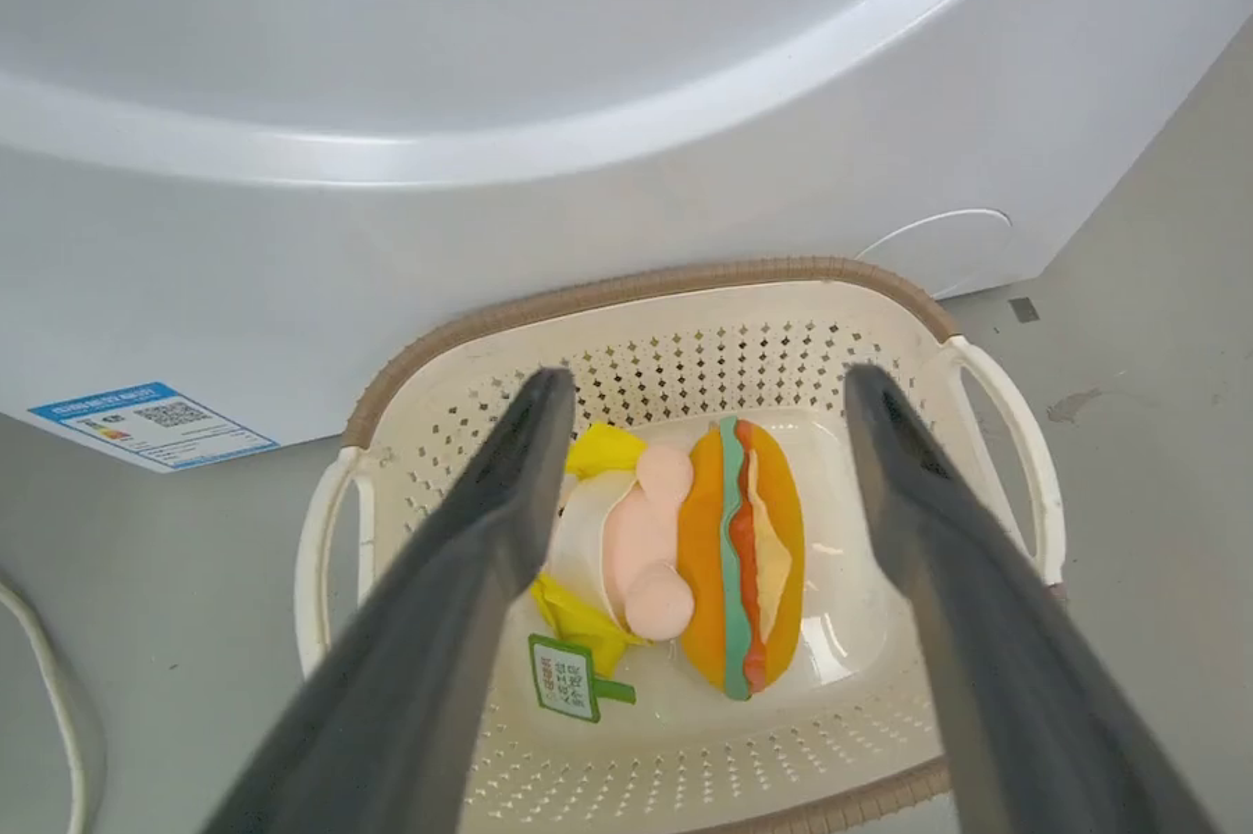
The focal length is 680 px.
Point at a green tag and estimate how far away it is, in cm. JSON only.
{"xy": [568, 687], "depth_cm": 35.5}
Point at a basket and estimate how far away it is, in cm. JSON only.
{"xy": [573, 794], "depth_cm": 30.8}
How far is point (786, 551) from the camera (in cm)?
34.3
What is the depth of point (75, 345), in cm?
29.3
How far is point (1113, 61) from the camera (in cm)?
29.2
